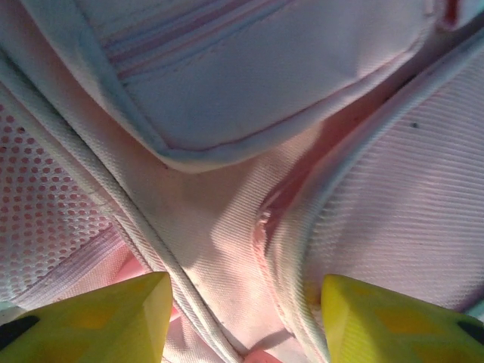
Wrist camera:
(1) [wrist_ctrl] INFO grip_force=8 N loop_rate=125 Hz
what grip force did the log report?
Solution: 8 N
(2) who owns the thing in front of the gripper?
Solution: can't tell from the photo
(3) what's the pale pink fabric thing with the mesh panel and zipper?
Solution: a bag, looks like a backpack
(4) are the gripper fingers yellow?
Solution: yes, both are
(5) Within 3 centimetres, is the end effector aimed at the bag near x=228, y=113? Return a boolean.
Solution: false
